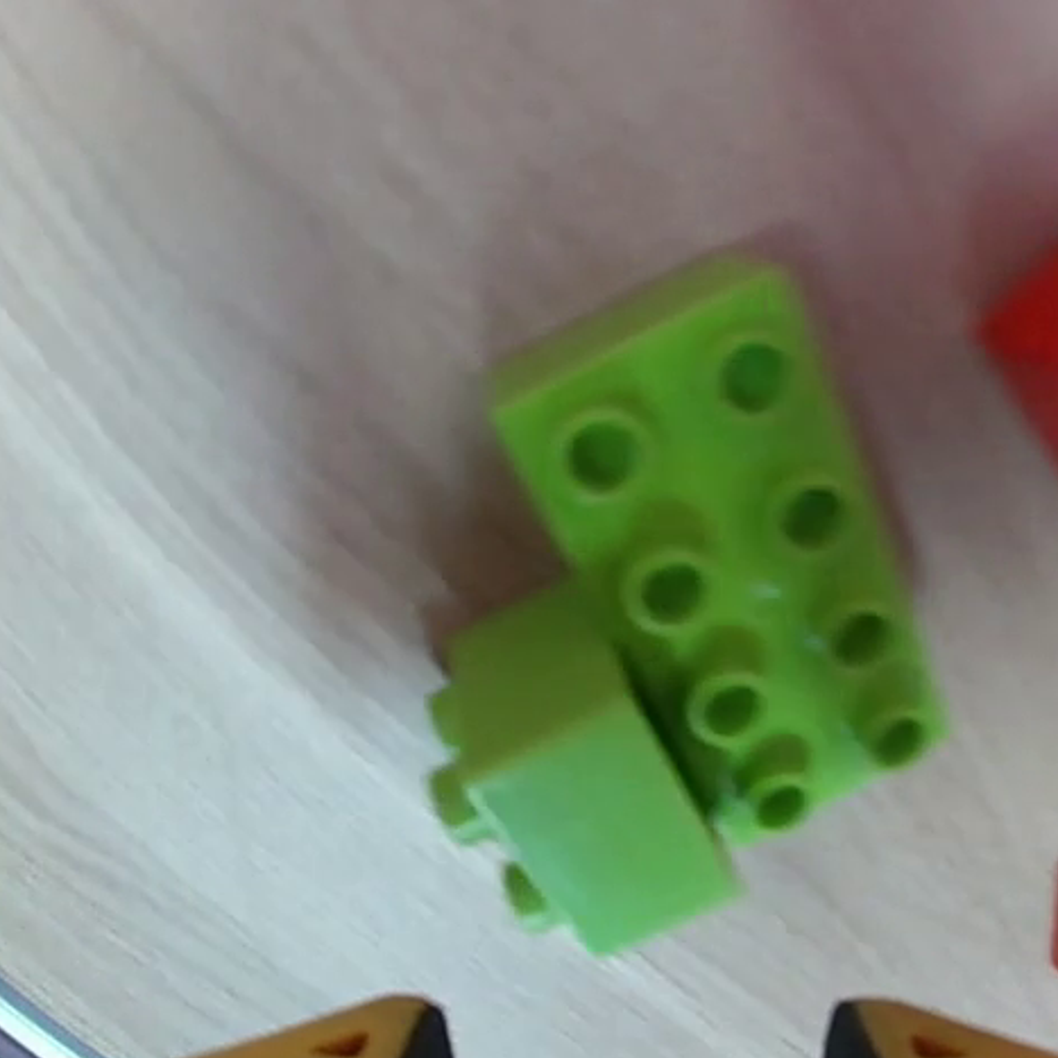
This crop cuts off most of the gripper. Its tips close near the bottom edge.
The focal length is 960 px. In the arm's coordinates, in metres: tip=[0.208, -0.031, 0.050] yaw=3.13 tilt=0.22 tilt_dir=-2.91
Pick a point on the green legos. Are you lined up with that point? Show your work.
Green legos: at (712, 547)
Going straight down, the gripper lands at: (625, 946)
Error right in the image ≈ 0.011 m
Error up in the image ≈ 0.044 m
Image right, in the arm's axes = (cos(yaw), sin(yaw)) = (cos(3.13), sin(3.13)) = (-1.000, 0.012)
Image up, in the arm's axes = (-sin(yaw), cos(yaw)) = (-0.012, -1.000)
Move = error right × image right + error up × image up = 0.011 × (-1.000, 0.012) + 0.044 × (-0.012, -1.000) = (-0.012, -0.044) m
Goal = tip + move = (0.208, -0.031) + (-0.012, -0.044) = (0.196, -0.075) m
Length of the move = √((-0.012)² + (-0.044)²) = 0.046 m
Lined up (within 0.02 m)? 0.046 ≥ 0.02, so no
